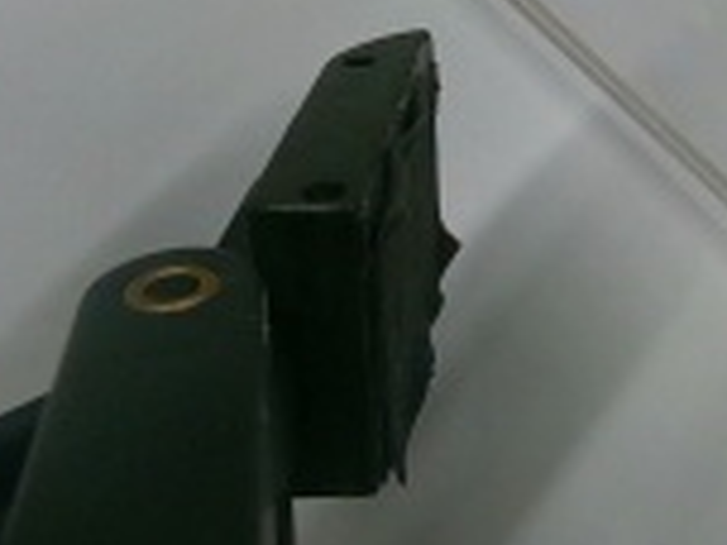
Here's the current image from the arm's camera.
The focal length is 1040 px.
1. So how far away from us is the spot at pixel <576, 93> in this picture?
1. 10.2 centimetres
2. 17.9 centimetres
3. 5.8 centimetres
2. 17.9 centimetres
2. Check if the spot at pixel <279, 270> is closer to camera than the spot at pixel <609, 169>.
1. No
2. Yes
2. Yes
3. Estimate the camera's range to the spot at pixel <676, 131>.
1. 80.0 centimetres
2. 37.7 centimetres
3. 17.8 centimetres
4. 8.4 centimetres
3. 17.8 centimetres
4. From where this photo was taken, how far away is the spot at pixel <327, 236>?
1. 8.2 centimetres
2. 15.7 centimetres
1. 8.2 centimetres
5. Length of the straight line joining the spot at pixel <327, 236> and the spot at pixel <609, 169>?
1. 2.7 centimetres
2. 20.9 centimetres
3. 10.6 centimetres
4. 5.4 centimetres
3. 10.6 centimetres
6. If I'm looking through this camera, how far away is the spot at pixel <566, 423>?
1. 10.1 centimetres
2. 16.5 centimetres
2. 16.5 centimetres
